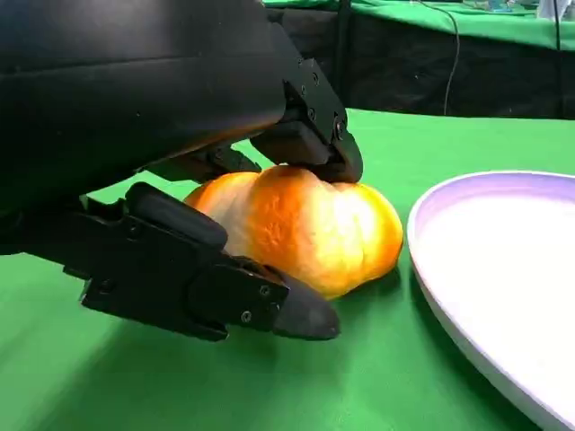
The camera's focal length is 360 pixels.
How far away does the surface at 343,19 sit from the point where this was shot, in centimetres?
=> 70.8 cm.
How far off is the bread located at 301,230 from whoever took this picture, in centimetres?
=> 12.8 cm.
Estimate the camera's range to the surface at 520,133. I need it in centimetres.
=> 37.9 cm.
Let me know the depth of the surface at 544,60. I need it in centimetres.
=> 68.6 cm.
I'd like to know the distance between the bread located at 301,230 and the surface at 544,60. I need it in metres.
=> 0.807 m.
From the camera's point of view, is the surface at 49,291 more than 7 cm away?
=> Yep.
